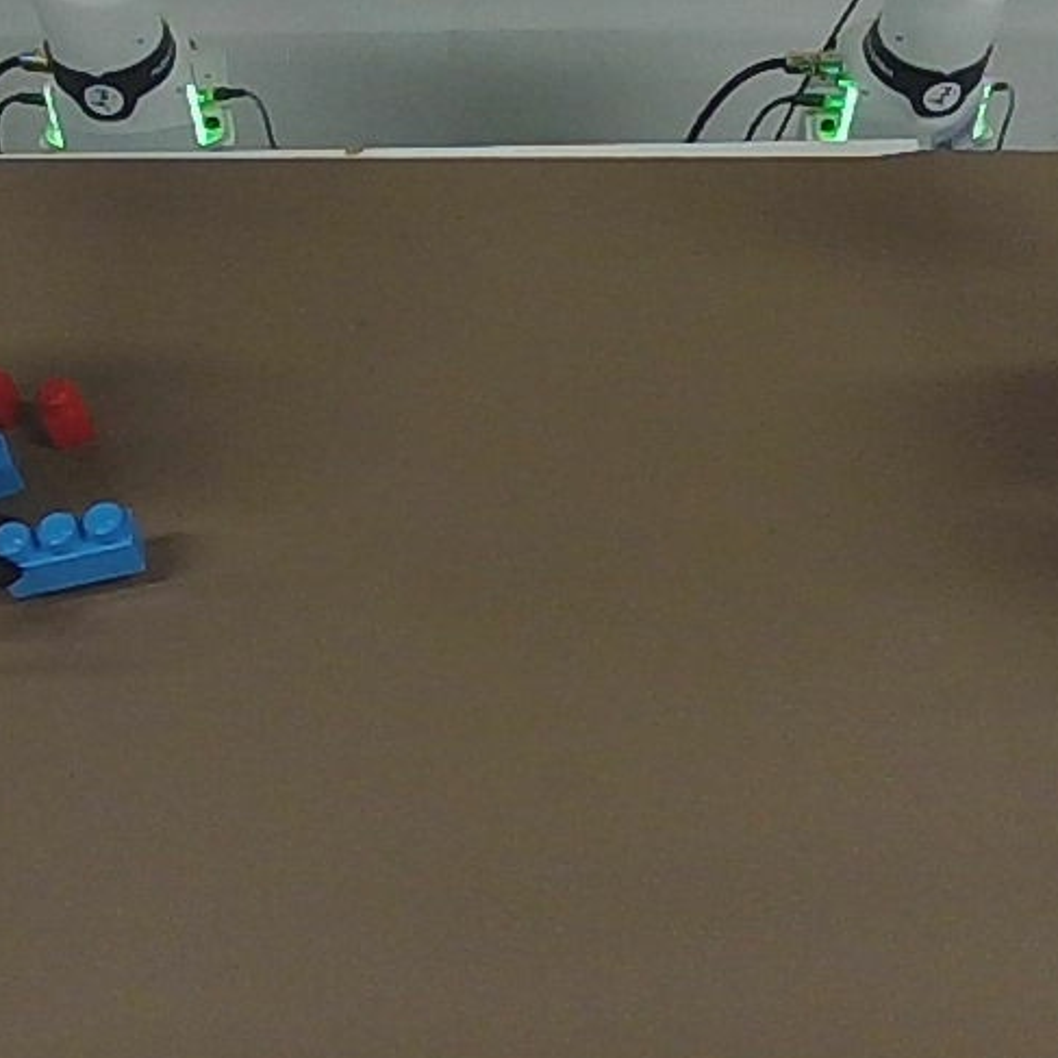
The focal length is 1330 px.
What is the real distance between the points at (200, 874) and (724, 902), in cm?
33.8
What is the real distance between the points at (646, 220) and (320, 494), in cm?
39.8
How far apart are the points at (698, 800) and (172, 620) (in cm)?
39.5
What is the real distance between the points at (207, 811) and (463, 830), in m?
0.171
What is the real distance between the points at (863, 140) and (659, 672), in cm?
69.2
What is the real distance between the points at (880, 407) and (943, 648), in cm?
21.5
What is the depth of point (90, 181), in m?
1.220
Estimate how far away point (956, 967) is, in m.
0.837
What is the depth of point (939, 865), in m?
0.873
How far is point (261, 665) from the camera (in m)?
0.946
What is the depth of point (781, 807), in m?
0.896
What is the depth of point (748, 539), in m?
1.011
